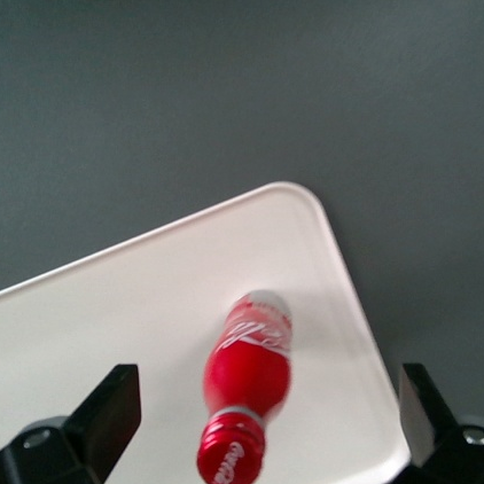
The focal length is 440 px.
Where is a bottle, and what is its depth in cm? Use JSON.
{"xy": [244, 387], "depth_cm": 22.0}
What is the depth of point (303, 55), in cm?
35.1
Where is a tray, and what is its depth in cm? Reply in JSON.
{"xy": [94, 322], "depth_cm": 36.2}
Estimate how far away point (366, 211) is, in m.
0.36
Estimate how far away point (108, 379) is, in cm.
13.0
